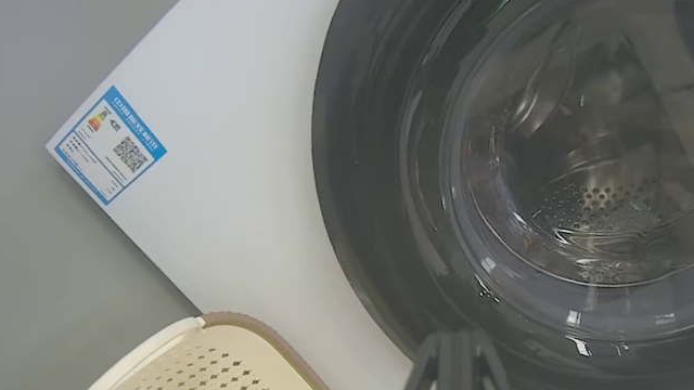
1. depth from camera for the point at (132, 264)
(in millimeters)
The camera is 570 millimeters from the point at (132, 264).
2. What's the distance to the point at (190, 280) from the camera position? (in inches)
Maybe 21.9 inches.
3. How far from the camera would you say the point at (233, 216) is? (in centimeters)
About 50.8 centimeters.
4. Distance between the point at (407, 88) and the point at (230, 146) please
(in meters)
Roughly 0.170 meters.
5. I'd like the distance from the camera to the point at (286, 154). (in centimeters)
Estimated at 46.2 centimeters.
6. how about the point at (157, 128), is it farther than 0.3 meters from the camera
Yes
